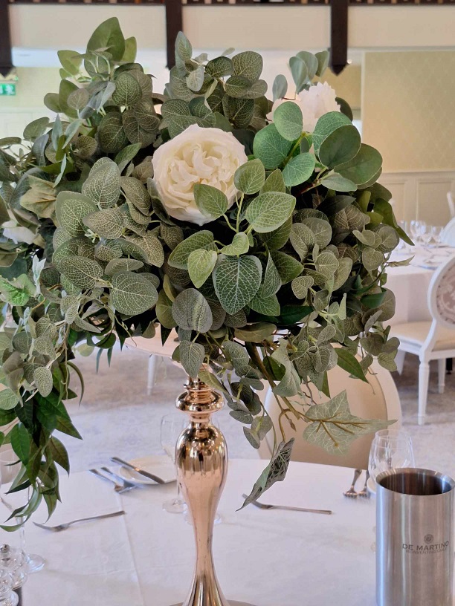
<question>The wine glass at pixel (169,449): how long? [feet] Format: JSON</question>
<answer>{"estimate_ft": 0.7}</answer>
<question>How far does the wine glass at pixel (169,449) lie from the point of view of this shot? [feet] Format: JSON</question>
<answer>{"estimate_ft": 7.3}</answer>
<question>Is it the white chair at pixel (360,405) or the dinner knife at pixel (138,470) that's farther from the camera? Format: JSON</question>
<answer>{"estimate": "white chair"}</answer>
